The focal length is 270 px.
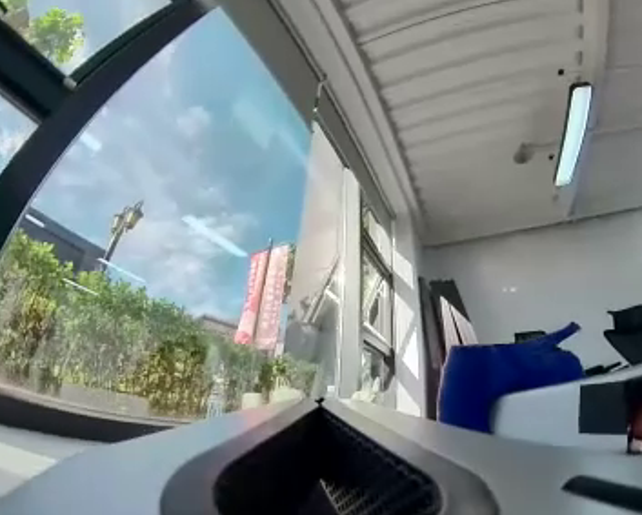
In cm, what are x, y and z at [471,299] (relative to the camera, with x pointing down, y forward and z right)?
(50.7, 315.5, 186.7)

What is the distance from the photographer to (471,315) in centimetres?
306.1

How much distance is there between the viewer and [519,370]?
119mm

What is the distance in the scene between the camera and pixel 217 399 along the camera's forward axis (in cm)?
87.2

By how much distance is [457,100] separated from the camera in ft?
6.983

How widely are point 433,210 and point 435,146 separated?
1.004 metres

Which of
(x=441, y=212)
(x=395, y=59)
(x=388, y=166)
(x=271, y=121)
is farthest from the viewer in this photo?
(x=441, y=212)

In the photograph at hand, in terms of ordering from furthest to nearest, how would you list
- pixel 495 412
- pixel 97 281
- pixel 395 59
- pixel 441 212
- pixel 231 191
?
pixel 441 212
pixel 395 59
pixel 231 191
pixel 97 281
pixel 495 412

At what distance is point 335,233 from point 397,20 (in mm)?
1667

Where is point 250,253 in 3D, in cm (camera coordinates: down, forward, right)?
(-1.7, 115.3, -30.2)

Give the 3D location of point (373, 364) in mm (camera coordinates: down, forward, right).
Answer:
(962, 2353, 476)

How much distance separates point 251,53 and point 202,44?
0.321 metres

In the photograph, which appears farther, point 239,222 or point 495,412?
point 239,222

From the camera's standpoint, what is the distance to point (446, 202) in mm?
3246

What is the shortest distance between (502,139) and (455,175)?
64.0cm

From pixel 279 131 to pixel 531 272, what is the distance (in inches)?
130.26

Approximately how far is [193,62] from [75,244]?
878 mm

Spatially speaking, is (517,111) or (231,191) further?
(517,111)

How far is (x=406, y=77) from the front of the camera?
2.022m

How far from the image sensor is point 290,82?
1361 millimetres

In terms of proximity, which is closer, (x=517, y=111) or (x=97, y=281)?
(x=97, y=281)

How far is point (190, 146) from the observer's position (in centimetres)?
91.4

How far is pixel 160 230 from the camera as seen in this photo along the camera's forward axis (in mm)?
784
